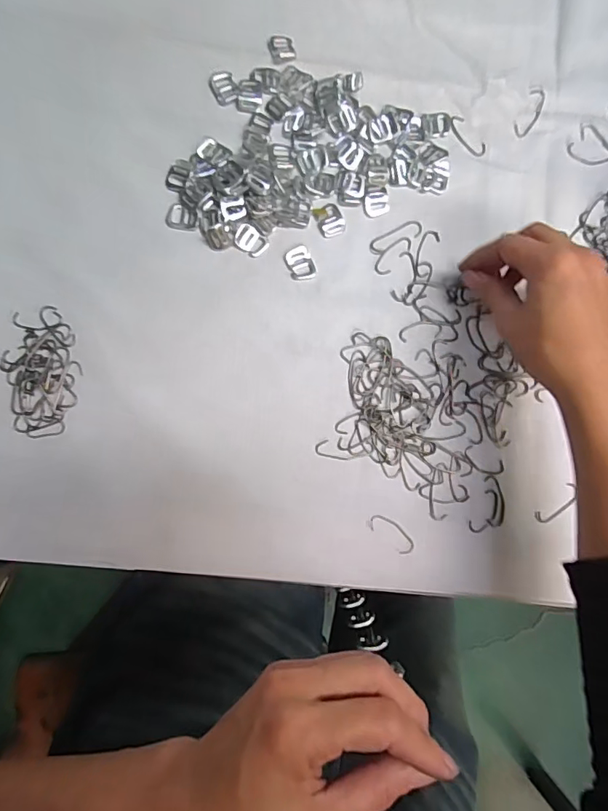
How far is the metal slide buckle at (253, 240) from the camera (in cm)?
35.5
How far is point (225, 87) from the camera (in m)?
0.362
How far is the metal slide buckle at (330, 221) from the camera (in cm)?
36.1
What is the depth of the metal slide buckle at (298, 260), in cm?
35.7
